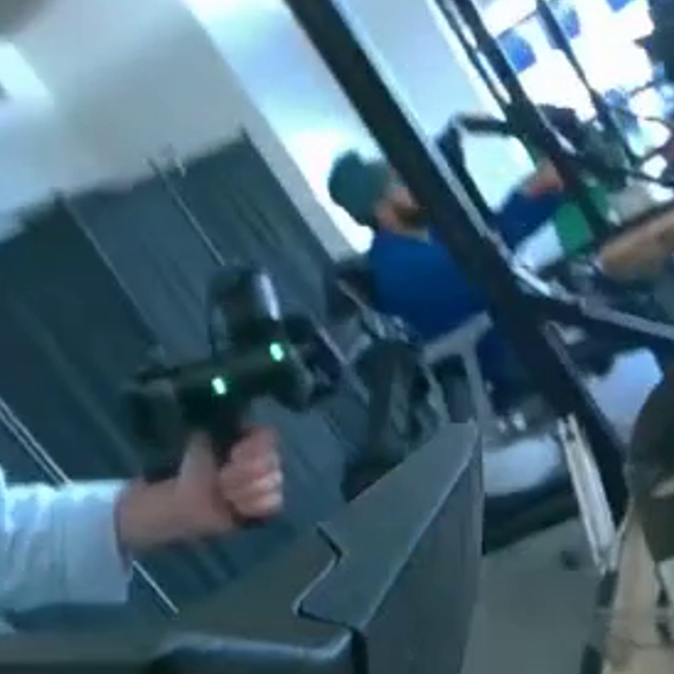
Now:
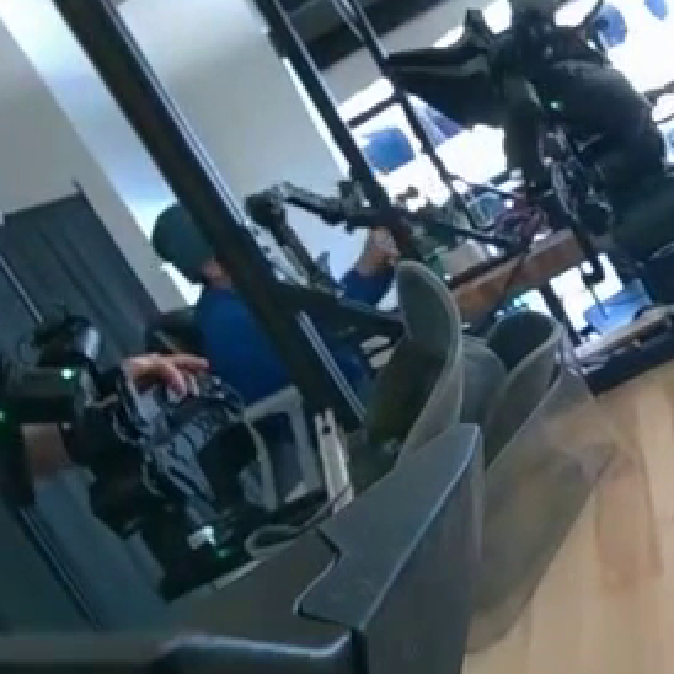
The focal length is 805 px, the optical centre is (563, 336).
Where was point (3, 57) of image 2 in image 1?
[163, 1]
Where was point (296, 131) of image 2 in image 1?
[437, 57]
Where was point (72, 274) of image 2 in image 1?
[242, 213]
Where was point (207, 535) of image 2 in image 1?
hidden
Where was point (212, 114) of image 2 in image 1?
hidden
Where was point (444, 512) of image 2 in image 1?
on the gripper
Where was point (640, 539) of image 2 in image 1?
out of view
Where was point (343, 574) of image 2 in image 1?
on the gripper
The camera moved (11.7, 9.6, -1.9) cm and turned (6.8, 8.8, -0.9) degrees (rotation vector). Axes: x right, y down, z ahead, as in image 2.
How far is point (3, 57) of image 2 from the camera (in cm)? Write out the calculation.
Same point in image 1: (163, 1)
Lens distortion: too large to triangulate
Depth ≈ 361.1 cm
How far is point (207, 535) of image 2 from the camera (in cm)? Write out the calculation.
Same point in image 1: hidden, so can't triangulate
Depth ≈ 87.4 cm
